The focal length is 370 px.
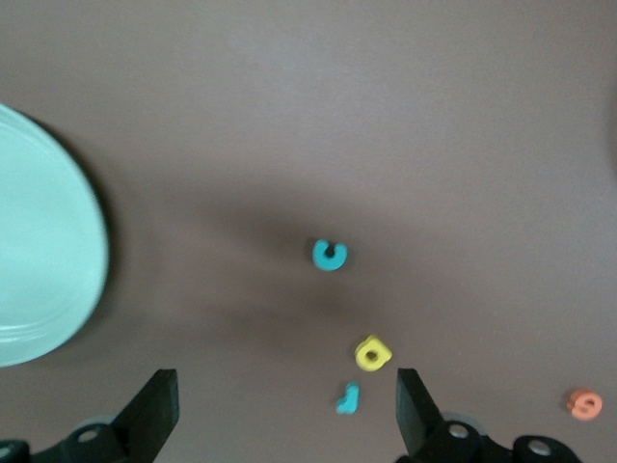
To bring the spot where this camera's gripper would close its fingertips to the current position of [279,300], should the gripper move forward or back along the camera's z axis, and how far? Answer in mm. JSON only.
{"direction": "forward", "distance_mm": 136}

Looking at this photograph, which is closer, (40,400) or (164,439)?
(164,439)

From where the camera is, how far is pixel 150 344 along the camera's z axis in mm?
307

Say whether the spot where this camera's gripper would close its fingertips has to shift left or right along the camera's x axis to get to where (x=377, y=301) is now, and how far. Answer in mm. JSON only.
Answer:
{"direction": "right", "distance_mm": 64}

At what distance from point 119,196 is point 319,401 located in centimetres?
23.5

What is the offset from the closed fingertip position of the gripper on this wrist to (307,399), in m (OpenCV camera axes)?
(0.006, 0.080, 0.159)

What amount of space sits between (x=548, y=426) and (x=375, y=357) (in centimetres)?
17.7

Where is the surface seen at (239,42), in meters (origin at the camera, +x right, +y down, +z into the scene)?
(-0.049, -0.132, 0.254)

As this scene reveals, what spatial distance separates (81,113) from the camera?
0.861 feet

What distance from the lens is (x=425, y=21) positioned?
9.93 inches

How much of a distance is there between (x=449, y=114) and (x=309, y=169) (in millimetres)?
108

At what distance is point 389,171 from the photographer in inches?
10.92

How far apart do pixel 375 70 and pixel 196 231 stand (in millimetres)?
175

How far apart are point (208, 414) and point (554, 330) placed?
305 millimetres

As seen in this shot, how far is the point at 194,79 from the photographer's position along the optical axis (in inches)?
10.19

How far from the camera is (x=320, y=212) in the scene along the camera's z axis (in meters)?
0.284

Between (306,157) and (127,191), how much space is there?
13.5 centimetres

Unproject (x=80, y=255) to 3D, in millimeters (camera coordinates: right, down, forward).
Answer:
(-175, 15, 280)

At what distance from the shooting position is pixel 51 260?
0.926 feet

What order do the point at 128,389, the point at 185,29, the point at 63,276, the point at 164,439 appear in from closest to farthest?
1. the point at 164,439
2. the point at 185,29
3. the point at 63,276
4. the point at 128,389

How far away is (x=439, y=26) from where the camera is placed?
0.253 meters

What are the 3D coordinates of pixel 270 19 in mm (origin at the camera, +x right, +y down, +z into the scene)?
(-28, -146, 250)

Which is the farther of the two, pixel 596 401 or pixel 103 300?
pixel 596 401

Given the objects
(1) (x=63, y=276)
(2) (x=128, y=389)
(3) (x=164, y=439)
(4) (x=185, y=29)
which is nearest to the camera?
(3) (x=164, y=439)

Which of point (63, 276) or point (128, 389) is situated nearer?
point (63, 276)

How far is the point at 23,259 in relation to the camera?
0.925 feet

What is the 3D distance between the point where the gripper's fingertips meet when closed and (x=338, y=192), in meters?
0.153
